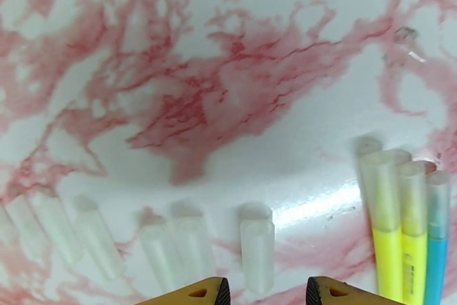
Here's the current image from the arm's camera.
Where in the image can you see any loose caps?
=> x=181, y=245
